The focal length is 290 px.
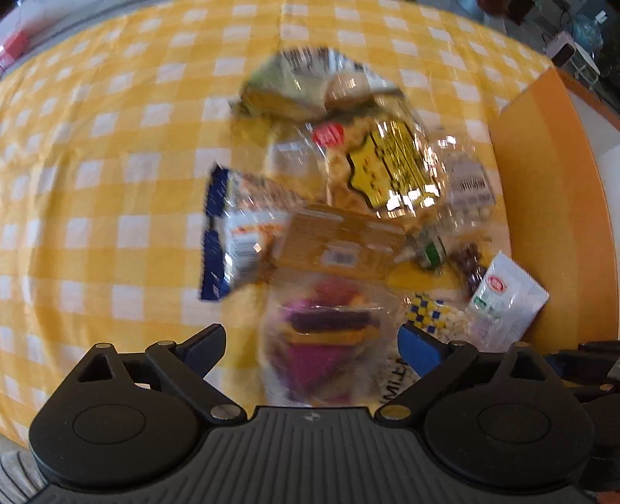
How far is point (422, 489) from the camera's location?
36 millimetres

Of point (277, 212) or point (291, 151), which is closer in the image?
point (277, 212)

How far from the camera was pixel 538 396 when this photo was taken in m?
0.053

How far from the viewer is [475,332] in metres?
0.173

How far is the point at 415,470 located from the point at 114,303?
227mm

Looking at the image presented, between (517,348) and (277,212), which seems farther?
(277,212)

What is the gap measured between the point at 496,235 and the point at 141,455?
27.8cm

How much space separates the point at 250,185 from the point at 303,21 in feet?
0.779

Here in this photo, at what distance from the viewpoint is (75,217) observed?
0.193 m

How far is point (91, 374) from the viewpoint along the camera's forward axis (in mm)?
68

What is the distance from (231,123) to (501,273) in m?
0.240

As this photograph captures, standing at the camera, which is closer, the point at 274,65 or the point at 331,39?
the point at 274,65

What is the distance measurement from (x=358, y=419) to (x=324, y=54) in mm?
190

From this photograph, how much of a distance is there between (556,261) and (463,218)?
8.8 cm

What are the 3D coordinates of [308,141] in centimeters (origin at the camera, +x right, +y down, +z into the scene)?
(-0.2, -7.2, 16.9)

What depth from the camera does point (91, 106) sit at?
21.0 cm

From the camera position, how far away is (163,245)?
0.198 metres

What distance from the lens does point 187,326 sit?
19.1 cm

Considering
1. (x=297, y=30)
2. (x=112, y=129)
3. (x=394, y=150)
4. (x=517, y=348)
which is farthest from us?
(x=297, y=30)

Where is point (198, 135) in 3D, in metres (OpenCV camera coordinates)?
(-0.094, -0.103, 0.213)

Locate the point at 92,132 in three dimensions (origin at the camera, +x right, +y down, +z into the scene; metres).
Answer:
(-0.217, -0.126, 0.206)

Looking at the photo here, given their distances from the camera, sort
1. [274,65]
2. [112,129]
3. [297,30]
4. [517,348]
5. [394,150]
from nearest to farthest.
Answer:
[517,348] → [274,65] → [394,150] → [112,129] → [297,30]

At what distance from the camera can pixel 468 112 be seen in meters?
0.243
